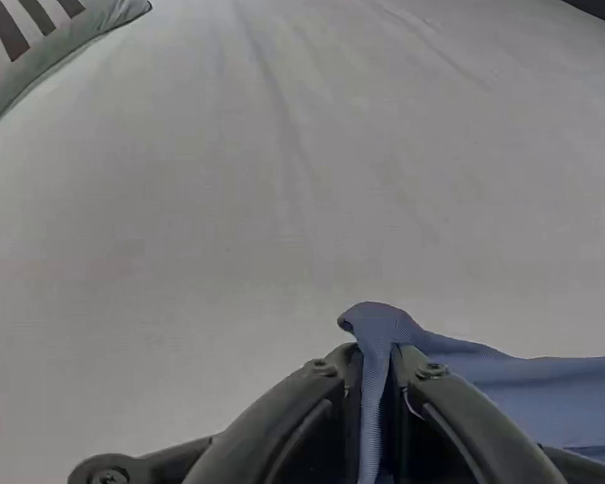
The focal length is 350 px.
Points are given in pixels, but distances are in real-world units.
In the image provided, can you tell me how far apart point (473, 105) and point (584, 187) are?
5.97 inches

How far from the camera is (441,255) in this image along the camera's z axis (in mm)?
236

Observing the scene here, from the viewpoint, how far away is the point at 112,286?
227 mm

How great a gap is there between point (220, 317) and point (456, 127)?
27.5cm

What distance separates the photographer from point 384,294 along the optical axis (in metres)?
0.22

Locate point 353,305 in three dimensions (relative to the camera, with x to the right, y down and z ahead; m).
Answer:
(0.031, 0.041, 0.220)

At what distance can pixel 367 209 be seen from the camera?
258mm

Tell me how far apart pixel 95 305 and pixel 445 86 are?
39.6 centimetres

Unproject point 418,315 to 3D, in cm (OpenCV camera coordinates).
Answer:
(7.2, 4.8, 21.4)

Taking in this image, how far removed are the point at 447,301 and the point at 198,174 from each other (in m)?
0.21

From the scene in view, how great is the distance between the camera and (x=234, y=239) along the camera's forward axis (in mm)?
246

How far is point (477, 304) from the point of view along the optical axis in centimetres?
21.5

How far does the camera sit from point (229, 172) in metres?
0.28

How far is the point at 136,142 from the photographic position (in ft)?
0.98

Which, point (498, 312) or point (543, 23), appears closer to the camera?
point (498, 312)

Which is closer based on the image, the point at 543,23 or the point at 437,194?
the point at 437,194

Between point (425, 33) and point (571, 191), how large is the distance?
317mm

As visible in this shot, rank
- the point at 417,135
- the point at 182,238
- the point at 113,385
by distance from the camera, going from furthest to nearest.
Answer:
the point at 417,135
the point at 182,238
the point at 113,385

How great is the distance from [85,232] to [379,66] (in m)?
0.35

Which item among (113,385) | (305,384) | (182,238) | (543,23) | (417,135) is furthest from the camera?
(543,23)

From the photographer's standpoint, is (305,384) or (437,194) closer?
(305,384)

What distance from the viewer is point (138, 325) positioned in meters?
0.21

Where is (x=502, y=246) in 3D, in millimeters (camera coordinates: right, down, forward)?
(150, 7, 238)
